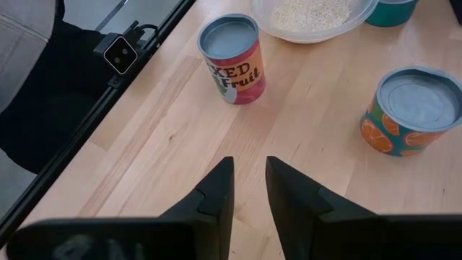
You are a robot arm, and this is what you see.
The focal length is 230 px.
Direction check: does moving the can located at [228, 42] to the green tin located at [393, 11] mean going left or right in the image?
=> right
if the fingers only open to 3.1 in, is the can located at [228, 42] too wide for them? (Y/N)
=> N
